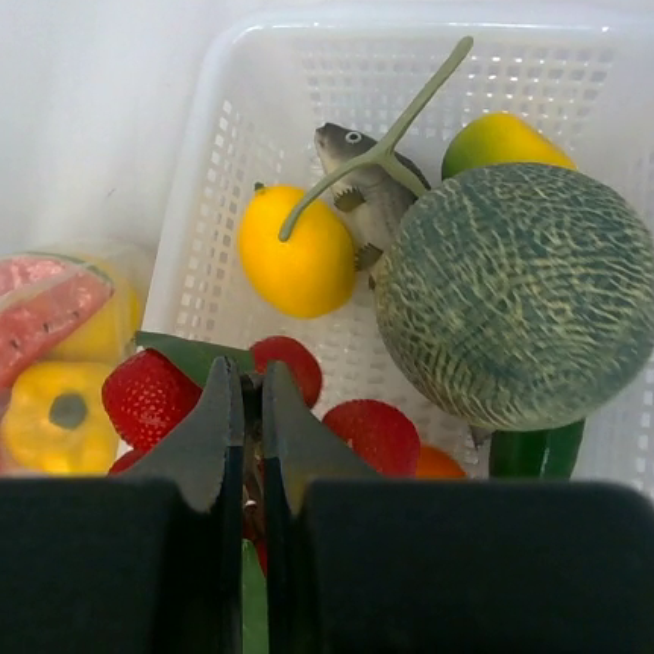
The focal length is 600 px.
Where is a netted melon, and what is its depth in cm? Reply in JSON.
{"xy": [519, 278], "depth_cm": 21.0}
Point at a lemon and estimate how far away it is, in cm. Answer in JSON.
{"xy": [304, 275], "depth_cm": 33.1}
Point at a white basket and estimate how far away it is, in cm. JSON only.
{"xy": [635, 93], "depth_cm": 30.4}
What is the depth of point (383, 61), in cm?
32.6
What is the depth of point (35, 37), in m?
0.49
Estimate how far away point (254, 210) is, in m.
0.34
